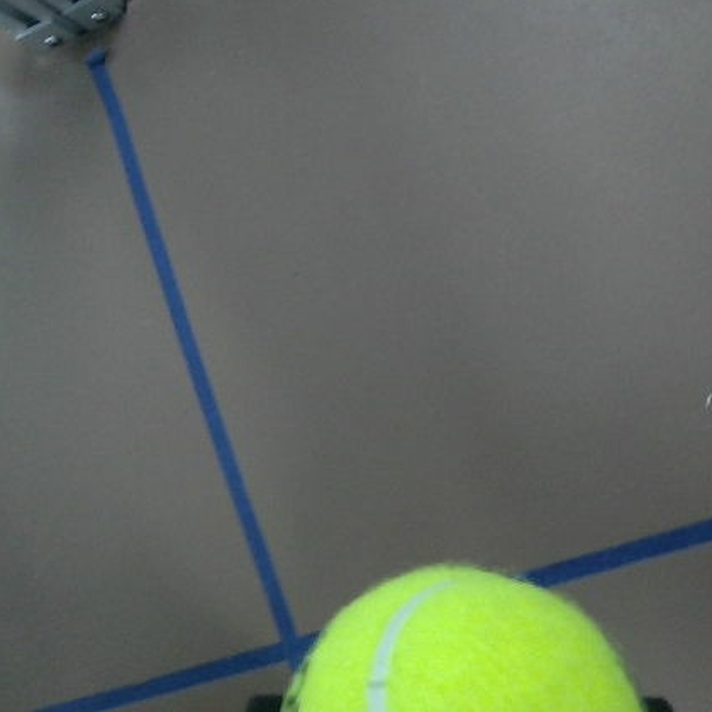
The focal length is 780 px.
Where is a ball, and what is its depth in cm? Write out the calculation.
Location: (448, 636)
Edge pixels: (319, 638), (604, 638)
Span in pixels = 604 - 319 = 285 px
Actual span ≈ 5.3 cm
Depth = focal length × actual span / span in pixels = 780 × 5.3 / 285 = 14.5 cm
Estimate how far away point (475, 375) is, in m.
0.391
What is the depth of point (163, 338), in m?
0.439
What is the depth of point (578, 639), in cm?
14.1
